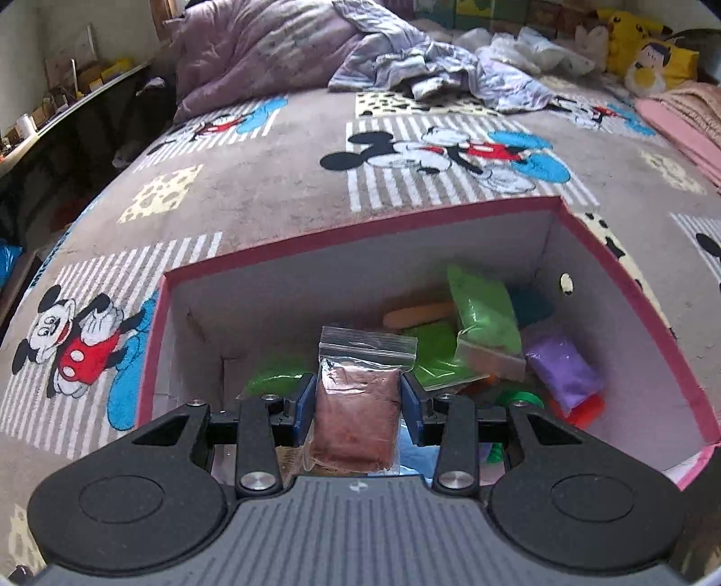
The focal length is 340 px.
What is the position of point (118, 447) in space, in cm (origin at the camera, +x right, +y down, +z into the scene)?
(-5.8, 3.6, 6.1)

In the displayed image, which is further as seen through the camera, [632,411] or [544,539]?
[632,411]

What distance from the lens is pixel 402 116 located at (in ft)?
1.861

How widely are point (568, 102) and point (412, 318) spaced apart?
0.833 m

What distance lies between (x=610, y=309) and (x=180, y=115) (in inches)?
40.59

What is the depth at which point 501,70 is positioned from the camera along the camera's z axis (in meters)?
0.681

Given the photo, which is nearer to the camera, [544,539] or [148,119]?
[544,539]

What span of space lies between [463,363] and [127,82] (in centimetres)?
179.6

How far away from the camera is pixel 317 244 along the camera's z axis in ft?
0.651

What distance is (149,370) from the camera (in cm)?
14.9

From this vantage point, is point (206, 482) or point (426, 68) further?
point (426, 68)

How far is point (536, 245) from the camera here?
23.2 cm

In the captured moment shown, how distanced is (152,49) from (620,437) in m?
1.856

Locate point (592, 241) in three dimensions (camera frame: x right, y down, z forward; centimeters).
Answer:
(15.2, -3.8, 17.7)

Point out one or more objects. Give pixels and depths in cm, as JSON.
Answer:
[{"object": "green bag", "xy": [485, 311], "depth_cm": 20.9}, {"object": "tan stick", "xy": [419, 313], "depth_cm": 23.1}, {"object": "purple bag", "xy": [563, 370], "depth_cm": 18.7}, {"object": "open pink box", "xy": [361, 226], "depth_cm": 19.6}, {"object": "grey bedspread", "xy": [271, 189], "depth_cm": 43.4}]

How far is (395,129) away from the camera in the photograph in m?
0.527

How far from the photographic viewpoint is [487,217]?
207 millimetres

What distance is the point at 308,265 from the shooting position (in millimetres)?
207
